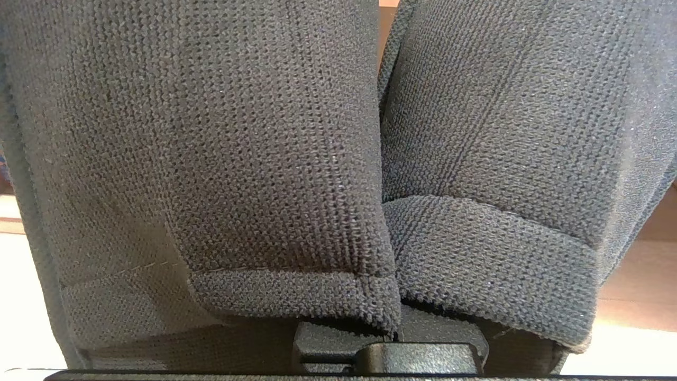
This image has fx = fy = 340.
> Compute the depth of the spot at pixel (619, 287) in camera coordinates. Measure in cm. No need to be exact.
Approx. 82cm.
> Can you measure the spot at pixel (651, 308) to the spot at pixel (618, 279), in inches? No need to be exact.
Approx. 3in.
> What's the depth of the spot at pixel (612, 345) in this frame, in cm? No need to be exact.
Approx. 73cm.
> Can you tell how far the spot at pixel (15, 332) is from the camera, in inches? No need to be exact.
Approx. 28in.
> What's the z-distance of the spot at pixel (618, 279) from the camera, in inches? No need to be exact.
Approx. 33in.
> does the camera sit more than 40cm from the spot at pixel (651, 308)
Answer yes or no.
Yes.
